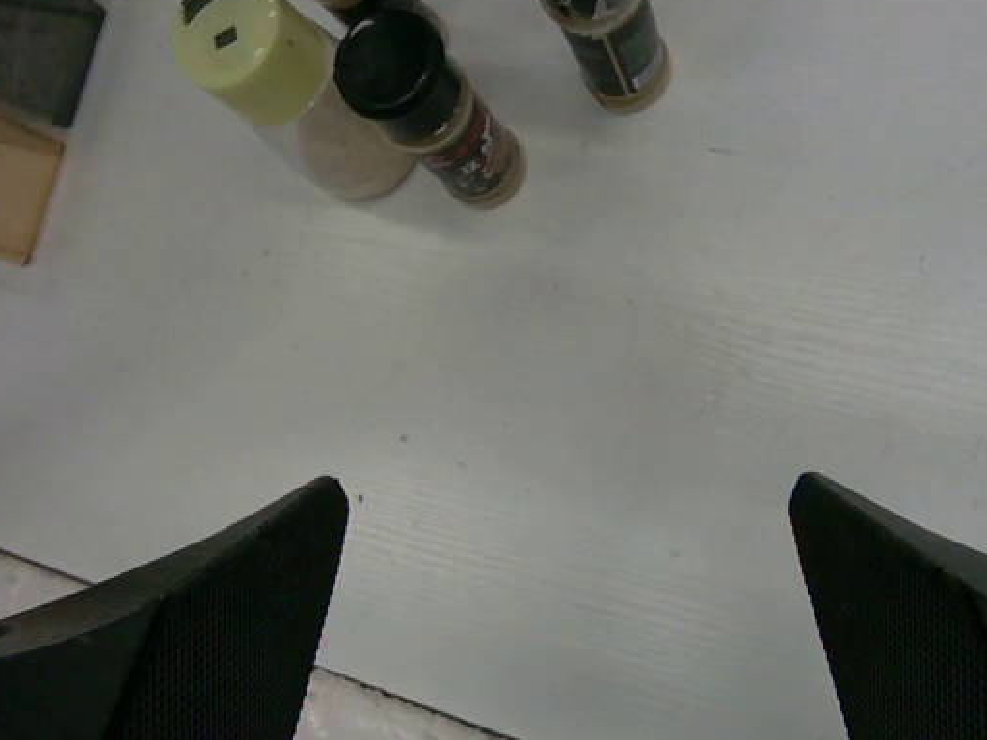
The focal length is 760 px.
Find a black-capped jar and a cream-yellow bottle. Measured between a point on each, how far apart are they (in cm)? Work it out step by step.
Black-capped jar: pixel (396, 74), depth ≈ 25.4 cm
Cream-yellow bottle: pixel (245, 45), depth ≈ 26.8 cm
Offset in the image plane ≈ 6.0 cm
Depth offset = 26.8 - 25.4 = 1.4 cm
Total distance = √(offset in the image plane² + depth offset²) = √(6.0² + 1.4²) = 6.2 cm
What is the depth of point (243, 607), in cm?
10.3
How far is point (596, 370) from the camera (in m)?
0.34
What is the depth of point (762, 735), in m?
0.30
